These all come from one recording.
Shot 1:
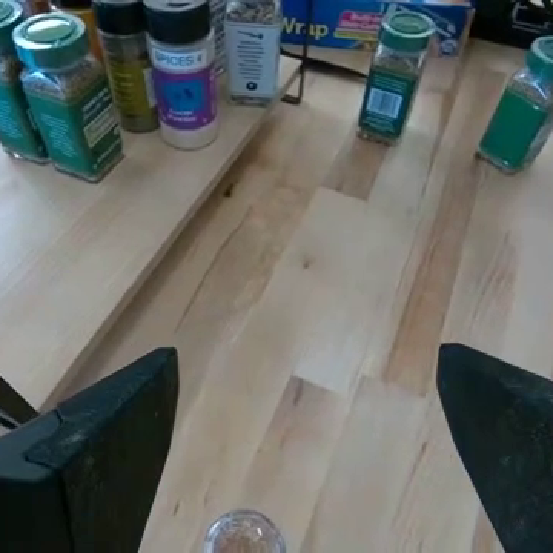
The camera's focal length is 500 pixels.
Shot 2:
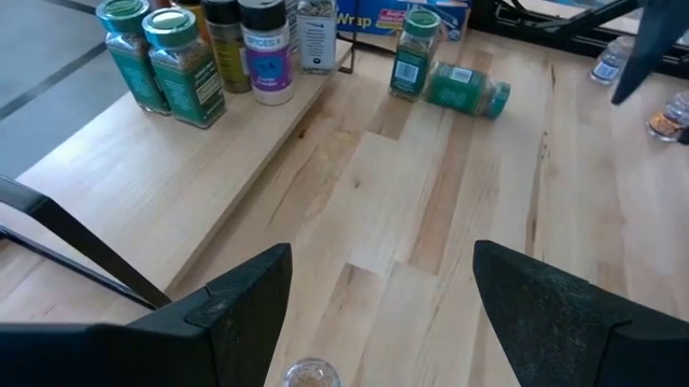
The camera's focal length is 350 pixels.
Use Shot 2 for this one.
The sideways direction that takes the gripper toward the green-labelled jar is right.
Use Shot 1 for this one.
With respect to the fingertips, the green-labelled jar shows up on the right side of the frame.
